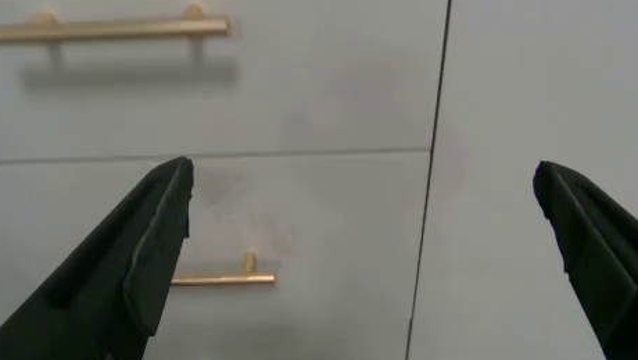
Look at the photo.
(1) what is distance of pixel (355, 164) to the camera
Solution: 34.9 cm
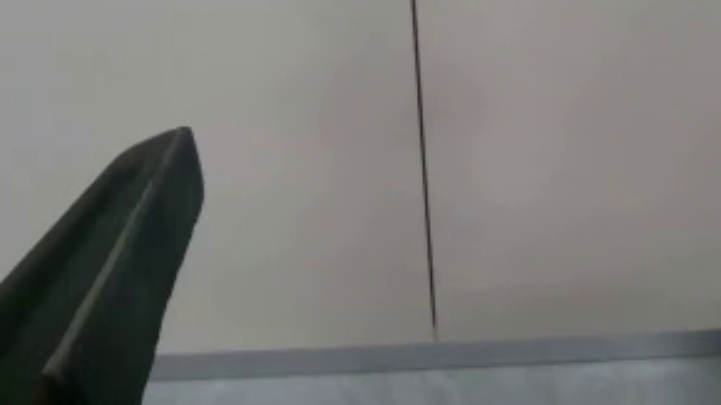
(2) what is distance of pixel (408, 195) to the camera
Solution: 69.1 cm
